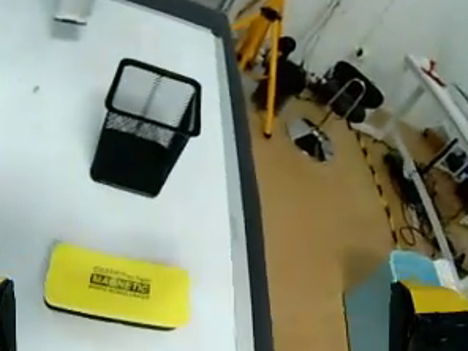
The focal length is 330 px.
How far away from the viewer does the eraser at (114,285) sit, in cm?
22.4
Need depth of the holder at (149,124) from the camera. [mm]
255
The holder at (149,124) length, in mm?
120
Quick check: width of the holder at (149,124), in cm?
7.0
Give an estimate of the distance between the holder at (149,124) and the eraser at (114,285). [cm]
12.6
